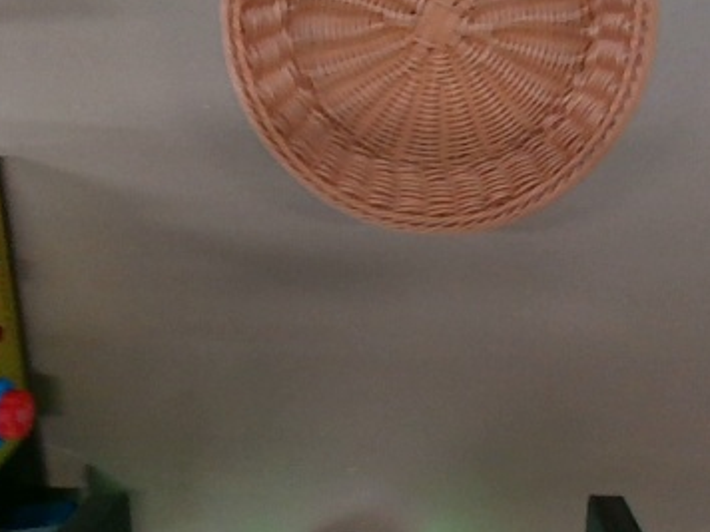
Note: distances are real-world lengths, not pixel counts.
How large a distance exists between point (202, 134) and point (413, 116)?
169 mm

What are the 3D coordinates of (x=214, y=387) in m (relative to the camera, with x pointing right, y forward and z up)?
(-0.125, 0.712, -0.110)

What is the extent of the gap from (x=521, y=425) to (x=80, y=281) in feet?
1.334

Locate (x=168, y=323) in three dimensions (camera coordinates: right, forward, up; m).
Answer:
(-0.161, 0.691, -0.050)

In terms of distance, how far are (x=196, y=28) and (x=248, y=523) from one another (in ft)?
1.527

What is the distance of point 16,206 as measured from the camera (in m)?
0.662

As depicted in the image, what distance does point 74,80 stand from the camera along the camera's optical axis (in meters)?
0.616

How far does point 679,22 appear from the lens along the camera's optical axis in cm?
54.7

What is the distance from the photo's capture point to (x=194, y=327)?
0.690 m

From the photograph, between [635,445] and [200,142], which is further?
[635,445]

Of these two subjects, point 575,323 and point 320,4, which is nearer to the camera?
point 320,4

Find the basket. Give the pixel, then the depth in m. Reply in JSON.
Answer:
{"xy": [441, 4], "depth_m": 0.555}

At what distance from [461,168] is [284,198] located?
0.148 meters

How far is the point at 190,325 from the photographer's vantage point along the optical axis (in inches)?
27.15

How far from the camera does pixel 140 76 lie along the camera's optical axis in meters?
0.609

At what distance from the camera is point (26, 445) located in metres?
0.737

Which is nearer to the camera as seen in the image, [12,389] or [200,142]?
[200,142]

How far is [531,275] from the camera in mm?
637
